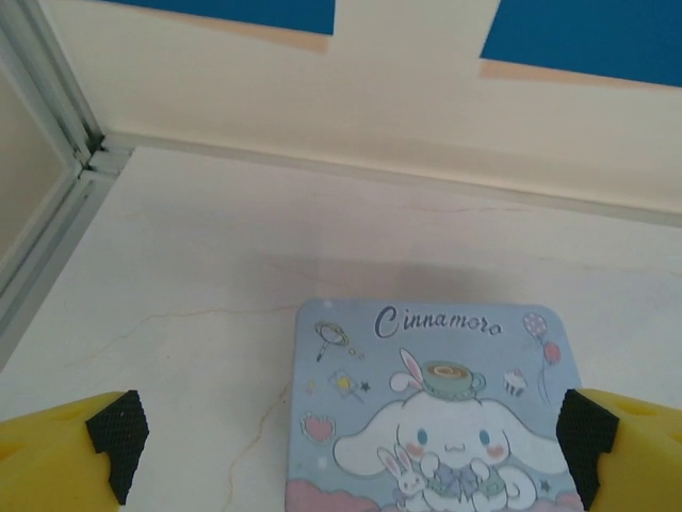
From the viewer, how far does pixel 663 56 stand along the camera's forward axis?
0.334 m

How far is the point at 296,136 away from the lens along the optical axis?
1.453 ft

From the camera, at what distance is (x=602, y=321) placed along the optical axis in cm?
36.1

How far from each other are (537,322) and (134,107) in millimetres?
431

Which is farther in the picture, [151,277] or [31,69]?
[31,69]

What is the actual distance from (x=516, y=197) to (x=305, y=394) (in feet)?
1.050

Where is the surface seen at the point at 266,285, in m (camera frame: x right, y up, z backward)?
(-0.063, -0.025, -0.356)

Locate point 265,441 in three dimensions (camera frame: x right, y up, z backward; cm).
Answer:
(-5.2, -12.8, -28.7)

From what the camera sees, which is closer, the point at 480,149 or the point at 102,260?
the point at 102,260

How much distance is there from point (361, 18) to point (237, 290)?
0.245 metres

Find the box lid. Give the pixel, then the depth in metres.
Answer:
[437, 417], 0.230 metres

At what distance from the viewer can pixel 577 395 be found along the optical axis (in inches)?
3.43

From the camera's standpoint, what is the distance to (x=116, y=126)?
459 millimetres

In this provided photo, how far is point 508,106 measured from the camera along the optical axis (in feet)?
1.266

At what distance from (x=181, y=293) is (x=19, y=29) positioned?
26.9cm

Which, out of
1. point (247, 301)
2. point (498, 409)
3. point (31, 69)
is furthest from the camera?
point (31, 69)

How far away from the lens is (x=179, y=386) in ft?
0.994

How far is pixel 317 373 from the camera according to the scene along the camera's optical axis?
0.237 m
